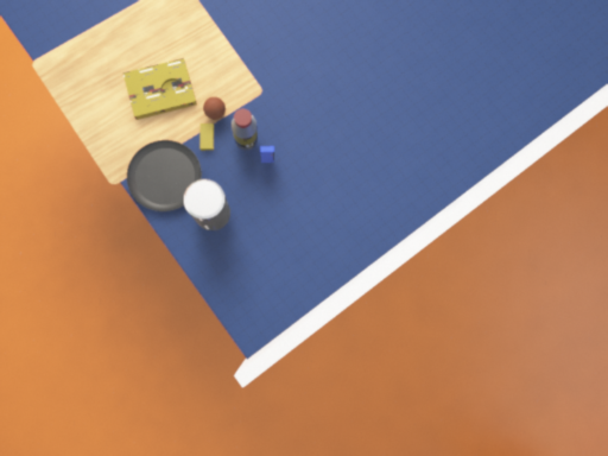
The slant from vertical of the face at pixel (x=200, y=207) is 90°.
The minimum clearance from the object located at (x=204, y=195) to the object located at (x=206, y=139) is 0.090 meters.
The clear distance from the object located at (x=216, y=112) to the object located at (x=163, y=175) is 0.068 meters.
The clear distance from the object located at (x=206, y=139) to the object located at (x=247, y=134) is 0.040 meters.
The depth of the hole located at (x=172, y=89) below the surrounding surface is 0.008 meters.
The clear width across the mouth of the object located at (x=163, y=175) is 0.135 meters.
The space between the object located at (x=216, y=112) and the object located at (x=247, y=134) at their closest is 0.036 meters.
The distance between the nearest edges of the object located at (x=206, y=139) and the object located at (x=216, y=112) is 0.007 meters.
